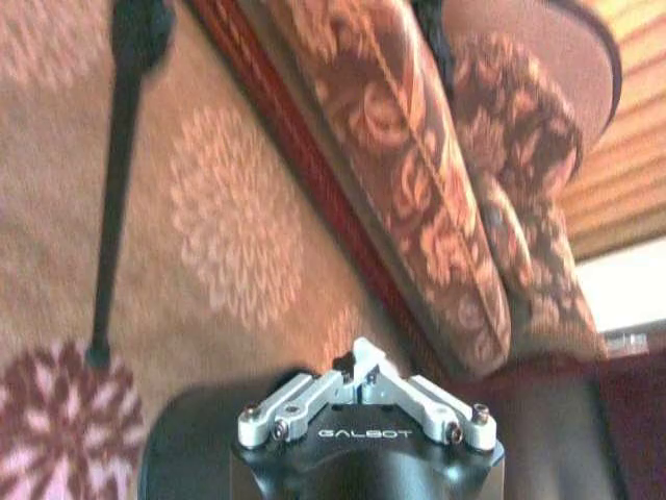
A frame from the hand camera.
Of the spot at (304, 193) and the spot at (531, 465), which is a longer way from the camera? The spot at (304, 193).
In terms of distance from the camera, does the spot at (492, 344) exceed the spot at (325, 152)? Yes.
What's the as-the-crow-flies distance from the spot at (304, 193) to the spot at (492, 344)? 77.0 cm.
What's the z-distance of the spot at (447, 89) from the camera? 128.5 cm.
Depth of the spot at (621, 460) from the viewer? 61.1 cm.
